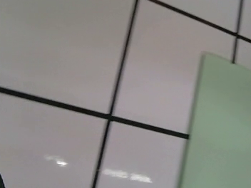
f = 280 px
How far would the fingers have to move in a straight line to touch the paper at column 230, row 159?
The fingertips are 164mm from the paper at column 230, row 159.
